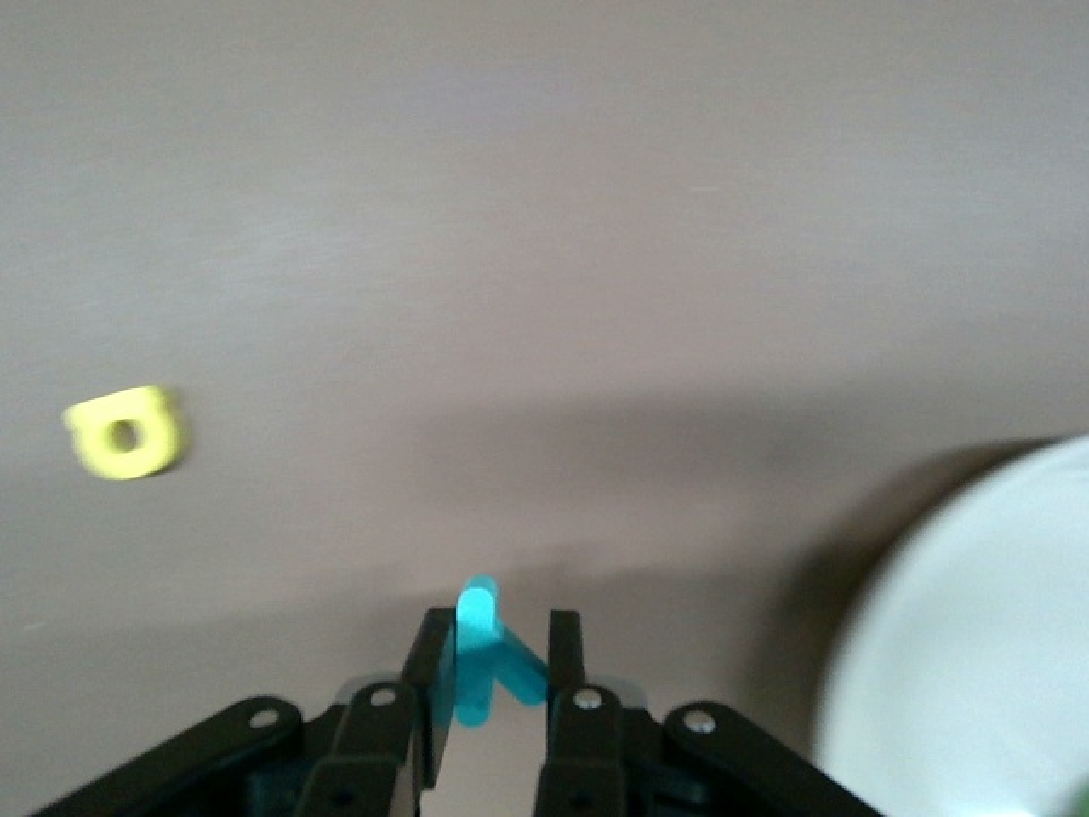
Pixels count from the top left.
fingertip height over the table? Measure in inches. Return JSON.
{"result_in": 1.8}
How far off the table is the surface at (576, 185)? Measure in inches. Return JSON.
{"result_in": 0.0}
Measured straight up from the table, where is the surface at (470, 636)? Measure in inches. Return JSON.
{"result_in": 2.5}
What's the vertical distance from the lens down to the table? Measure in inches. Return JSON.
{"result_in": 8.0}
